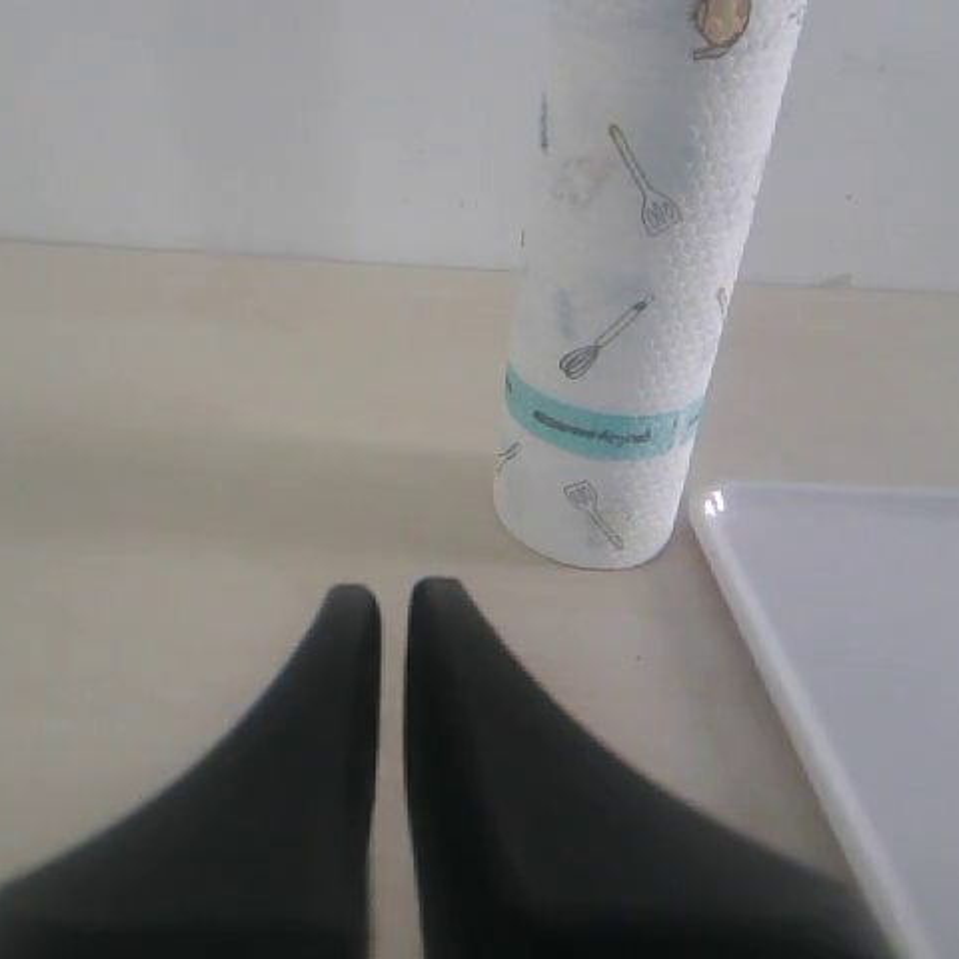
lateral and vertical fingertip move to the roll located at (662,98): Right 0.083 m and up 0.062 m.
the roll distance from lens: 0.312 m.
